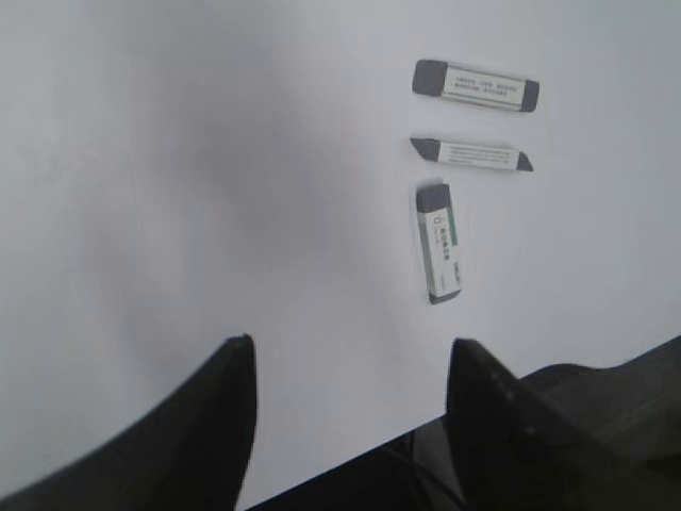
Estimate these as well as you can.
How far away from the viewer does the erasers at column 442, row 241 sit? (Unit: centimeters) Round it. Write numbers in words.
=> Twenty-six centimetres
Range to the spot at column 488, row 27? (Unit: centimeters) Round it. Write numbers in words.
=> Twenty-five centimetres
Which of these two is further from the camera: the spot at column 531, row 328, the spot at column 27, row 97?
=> The spot at column 531, row 328
